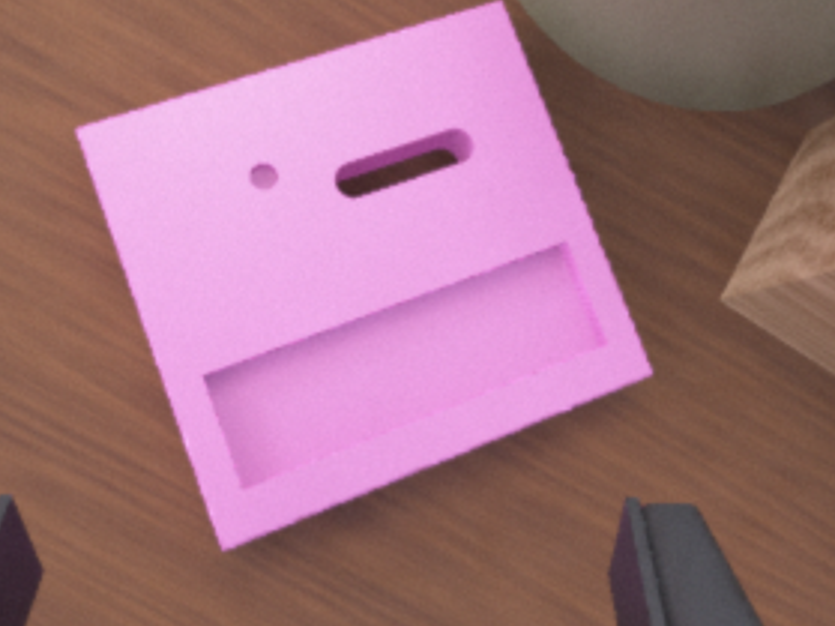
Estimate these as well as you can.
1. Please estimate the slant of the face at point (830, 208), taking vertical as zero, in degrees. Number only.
0
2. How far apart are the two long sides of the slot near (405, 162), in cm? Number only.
0.6
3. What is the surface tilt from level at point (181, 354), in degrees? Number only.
0
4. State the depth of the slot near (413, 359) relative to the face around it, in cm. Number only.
0.5
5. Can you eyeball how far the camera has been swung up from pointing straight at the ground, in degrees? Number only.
12
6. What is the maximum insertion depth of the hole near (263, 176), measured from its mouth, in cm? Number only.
0.3
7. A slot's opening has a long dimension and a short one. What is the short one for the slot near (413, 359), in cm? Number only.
1.9
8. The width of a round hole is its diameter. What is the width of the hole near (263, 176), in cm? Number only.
0.5
